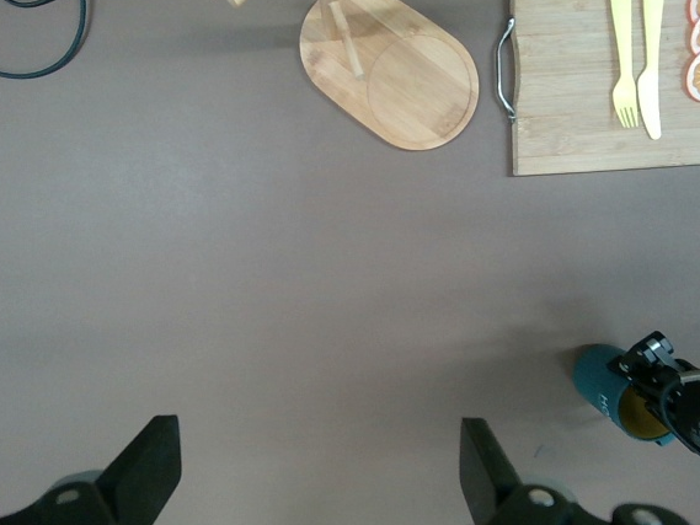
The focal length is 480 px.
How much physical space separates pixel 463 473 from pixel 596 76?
1.768 ft

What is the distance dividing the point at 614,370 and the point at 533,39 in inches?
14.95

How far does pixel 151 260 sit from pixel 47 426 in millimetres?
264

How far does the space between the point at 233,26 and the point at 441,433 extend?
559 mm

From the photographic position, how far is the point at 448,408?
2.009 feet

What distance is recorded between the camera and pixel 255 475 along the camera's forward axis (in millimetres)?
623

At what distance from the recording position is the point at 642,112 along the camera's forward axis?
54.2 centimetres

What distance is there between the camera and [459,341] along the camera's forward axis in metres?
0.60

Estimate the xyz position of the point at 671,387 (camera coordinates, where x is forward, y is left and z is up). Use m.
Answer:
(0.423, -0.288, -0.113)

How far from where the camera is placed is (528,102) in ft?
1.78

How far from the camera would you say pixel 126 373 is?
0.60 m

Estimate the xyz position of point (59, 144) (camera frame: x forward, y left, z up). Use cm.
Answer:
(56.0, 34.4, 14.0)

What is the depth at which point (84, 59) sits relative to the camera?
54.8 centimetres

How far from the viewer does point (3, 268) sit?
580 millimetres

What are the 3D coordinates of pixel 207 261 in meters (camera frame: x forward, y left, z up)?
(0.581, 0.174, 0.001)

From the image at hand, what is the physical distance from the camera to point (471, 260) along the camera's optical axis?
0.58 metres

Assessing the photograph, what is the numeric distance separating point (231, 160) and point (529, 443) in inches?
20.55

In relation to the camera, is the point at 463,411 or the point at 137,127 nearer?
the point at 137,127

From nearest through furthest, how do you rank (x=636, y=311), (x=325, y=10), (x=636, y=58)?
(x=325, y=10) → (x=636, y=58) → (x=636, y=311)

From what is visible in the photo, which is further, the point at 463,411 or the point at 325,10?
the point at 463,411

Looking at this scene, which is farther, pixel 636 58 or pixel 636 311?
pixel 636 311

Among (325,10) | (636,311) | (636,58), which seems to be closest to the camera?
(325,10)

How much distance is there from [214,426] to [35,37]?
511mm
